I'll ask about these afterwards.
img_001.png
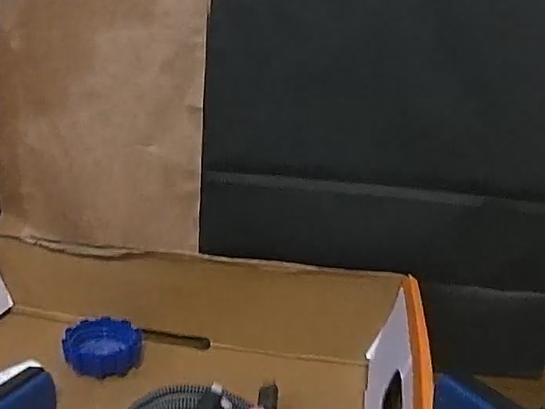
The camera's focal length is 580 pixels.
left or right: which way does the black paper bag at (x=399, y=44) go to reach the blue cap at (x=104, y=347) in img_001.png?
left
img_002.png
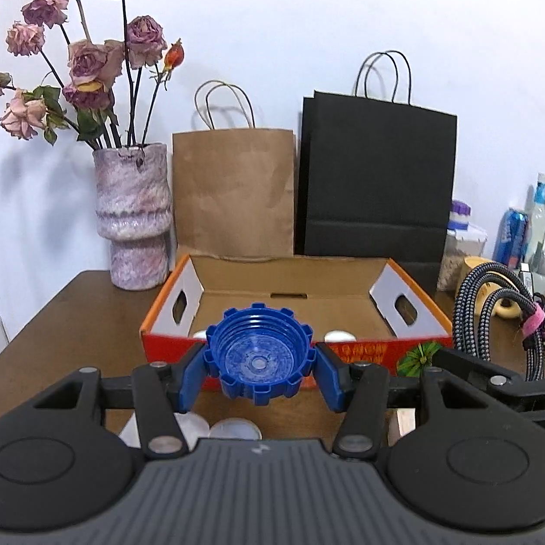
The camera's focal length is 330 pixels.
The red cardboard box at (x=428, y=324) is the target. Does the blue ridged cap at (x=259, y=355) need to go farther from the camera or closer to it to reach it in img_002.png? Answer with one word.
farther
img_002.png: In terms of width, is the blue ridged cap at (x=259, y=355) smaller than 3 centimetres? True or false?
false
